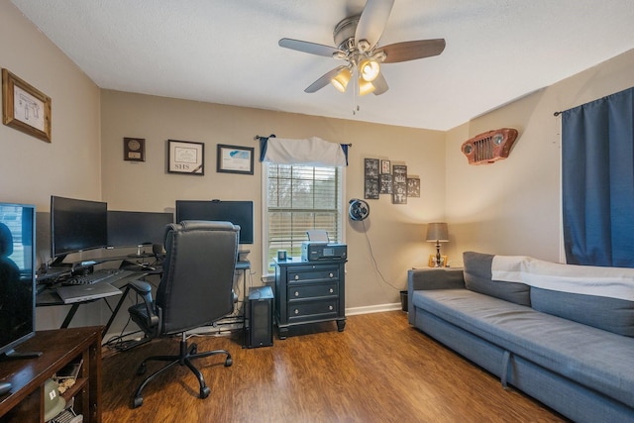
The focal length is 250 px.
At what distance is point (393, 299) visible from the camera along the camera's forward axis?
3.48m

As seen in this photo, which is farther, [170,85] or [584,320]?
[170,85]

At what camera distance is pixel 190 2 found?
1.49 metres

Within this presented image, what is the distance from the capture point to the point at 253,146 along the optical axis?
2965mm

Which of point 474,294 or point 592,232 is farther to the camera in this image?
point 474,294

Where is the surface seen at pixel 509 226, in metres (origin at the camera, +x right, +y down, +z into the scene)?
(2.20, 0.17, 2.82)

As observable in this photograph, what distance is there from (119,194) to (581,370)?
12.7 feet

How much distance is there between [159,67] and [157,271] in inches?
69.4

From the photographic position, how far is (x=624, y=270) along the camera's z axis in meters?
1.78

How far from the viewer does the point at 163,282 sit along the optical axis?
163 centimetres

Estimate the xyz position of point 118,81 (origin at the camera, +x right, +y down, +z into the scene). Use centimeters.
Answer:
(-192, -126, 239)

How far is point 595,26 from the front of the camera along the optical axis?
1.67m

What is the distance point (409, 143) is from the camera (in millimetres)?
3588

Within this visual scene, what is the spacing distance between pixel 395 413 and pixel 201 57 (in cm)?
299

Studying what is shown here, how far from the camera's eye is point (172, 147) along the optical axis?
8.83 ft

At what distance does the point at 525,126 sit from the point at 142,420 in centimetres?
416

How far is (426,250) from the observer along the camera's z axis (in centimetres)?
364

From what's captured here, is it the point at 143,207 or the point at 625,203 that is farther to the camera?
the point at 143,207

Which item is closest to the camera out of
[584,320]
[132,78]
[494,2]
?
[494,2]

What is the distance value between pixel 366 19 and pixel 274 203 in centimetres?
216

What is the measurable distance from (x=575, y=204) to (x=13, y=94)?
427cm

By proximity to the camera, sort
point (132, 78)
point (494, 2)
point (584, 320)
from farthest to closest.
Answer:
1. point (132, 78)
2. point (584, 320)
3. point (494, 2)

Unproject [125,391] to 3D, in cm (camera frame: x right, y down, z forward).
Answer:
(-138, 130, 178)
